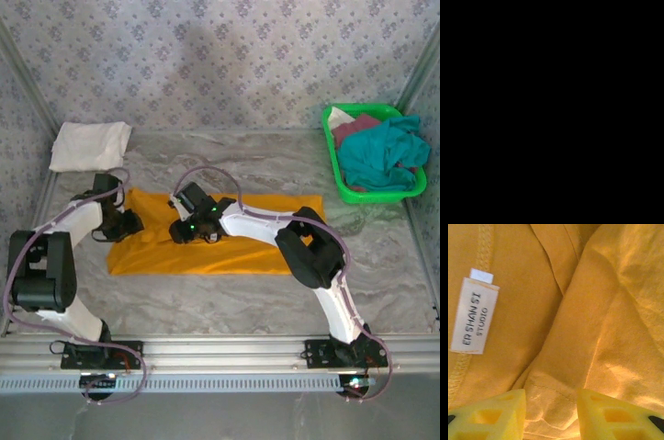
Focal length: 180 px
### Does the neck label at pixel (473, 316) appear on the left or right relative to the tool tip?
Left.

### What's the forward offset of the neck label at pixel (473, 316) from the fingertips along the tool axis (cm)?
1.6 cm.

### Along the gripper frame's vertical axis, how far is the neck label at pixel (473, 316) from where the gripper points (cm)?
Up by 4.0 cm.

